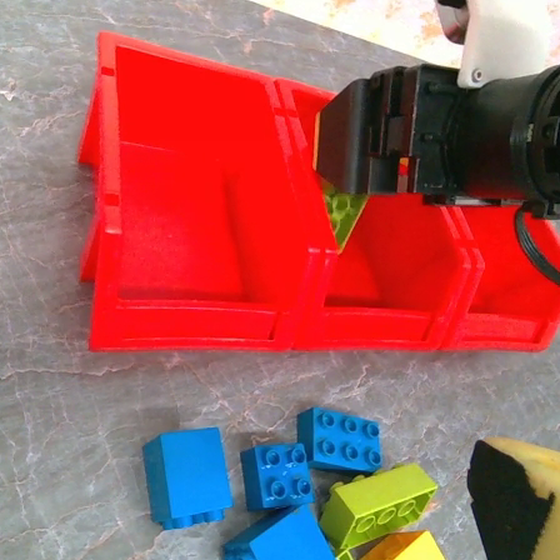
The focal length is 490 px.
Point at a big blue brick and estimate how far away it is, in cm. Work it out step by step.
Location: (184, 460)
Opposite edges: (148, 485), (226, 470)
Span in the image = √((226 - 148)² + (485 - 470)²) = 79 px
True span ≈ 4.1 cm
Distance = focal length × true span / span in the image = 490 × 4.1 / 79 = 25.4 cm
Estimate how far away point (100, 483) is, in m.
0.246
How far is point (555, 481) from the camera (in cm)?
7.0
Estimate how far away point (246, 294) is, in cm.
32.9
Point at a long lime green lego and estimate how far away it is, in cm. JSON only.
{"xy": [368, 508], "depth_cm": 25.9}
